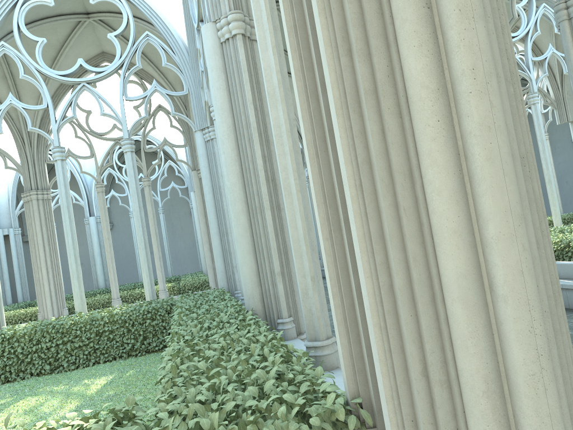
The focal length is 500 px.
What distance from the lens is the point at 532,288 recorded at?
138cm

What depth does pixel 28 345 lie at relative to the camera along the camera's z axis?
26.5 feet

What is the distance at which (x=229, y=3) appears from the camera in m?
5.33

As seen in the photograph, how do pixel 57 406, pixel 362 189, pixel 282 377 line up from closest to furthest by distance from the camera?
pixel 362 189 < pixel 282 377 < pixel 57 406

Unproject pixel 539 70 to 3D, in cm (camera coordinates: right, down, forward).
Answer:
(874, -498, 1716)

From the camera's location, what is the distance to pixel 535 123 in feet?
38.0

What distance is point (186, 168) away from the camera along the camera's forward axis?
22737mm

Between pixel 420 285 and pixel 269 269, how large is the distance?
3.71 m

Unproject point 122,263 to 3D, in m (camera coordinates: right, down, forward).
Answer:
(-8.58, 2.53, 25.92)

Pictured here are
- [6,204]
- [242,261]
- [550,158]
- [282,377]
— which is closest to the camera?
[282,377]

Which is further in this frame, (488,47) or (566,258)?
(566,258)

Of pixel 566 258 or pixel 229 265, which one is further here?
pixel 229 265

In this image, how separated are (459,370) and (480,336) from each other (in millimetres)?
125

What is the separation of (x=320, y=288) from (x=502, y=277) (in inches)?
96.6

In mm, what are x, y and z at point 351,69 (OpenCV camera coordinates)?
(211, -471, 1609)

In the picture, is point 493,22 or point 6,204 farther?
point 6,204

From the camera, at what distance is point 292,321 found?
16.8ft

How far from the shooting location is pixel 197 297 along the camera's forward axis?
8325 mm

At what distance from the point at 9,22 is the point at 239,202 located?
7.94 meters

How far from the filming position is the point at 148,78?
47.4 ft

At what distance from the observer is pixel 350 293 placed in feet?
6.46

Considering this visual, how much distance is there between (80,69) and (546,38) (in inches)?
585

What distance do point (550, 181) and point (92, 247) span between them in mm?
17942
